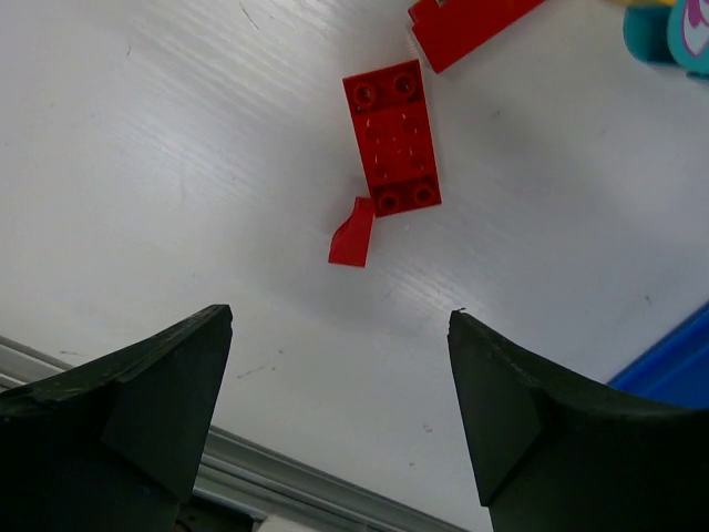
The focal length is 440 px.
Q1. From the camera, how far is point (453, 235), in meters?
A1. around 0.230 m

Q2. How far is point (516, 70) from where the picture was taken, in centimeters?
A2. around 18.9 cm

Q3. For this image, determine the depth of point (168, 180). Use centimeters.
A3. around 22.0 cm

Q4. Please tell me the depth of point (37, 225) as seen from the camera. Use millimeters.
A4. around 236 mm

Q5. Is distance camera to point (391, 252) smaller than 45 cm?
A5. yep

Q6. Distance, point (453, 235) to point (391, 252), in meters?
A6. around 0.034 m

